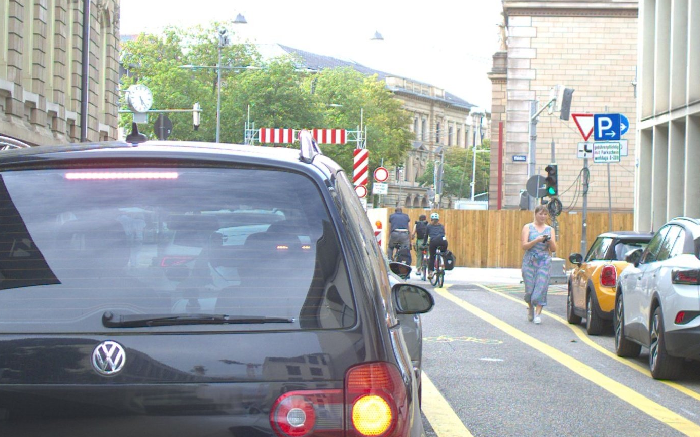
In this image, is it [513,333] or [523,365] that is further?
[513,333]

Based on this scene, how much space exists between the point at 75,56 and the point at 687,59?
14.8 meters

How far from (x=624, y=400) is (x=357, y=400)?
1064 cm

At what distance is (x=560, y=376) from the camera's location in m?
17.1

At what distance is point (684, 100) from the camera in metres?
42.9

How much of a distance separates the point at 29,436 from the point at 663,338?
1389cm

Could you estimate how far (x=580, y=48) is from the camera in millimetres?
64437

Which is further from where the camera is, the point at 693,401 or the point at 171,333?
the point at 693,401

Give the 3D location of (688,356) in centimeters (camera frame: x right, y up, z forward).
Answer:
(323, -131, 1668)

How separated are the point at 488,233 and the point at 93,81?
18.1m

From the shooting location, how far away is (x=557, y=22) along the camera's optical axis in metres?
64.5

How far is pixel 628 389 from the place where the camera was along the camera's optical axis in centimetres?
1603

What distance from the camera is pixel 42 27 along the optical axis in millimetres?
39511

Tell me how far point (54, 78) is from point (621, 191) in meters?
29.8

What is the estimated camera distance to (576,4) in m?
64.2

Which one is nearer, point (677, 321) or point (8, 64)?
point (677, 321)

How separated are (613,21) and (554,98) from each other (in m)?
3.54

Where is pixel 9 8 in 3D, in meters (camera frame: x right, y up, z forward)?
(-6.66, 4.08, 33.90)

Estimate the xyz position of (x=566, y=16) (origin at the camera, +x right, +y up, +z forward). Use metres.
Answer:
(7.99, 7.41, 64.44)

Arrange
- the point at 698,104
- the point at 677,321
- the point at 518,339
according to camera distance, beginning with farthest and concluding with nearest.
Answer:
1. the point at 698,104
2. the point at 518,339
3. the point at 677,321

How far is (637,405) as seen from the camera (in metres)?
14.7

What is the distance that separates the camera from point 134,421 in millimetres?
4691

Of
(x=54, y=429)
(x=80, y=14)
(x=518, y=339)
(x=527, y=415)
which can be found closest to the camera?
(x=54, y=429)
